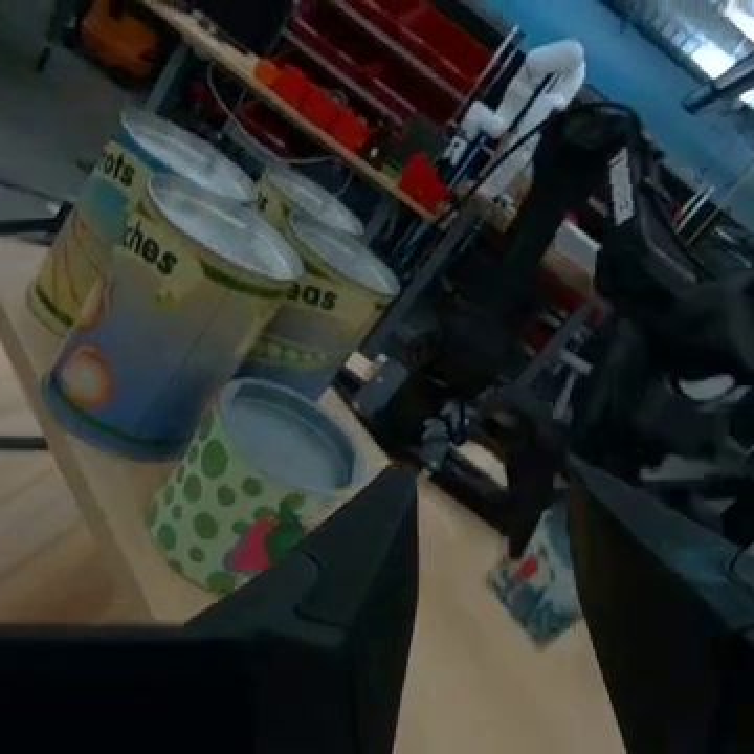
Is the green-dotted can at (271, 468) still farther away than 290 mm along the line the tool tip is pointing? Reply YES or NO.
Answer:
NO
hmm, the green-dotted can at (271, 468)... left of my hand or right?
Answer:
Looks like left.
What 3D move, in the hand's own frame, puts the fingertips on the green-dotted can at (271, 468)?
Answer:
It's 70 mm to the left, 54 mm down and 116 mm forward.
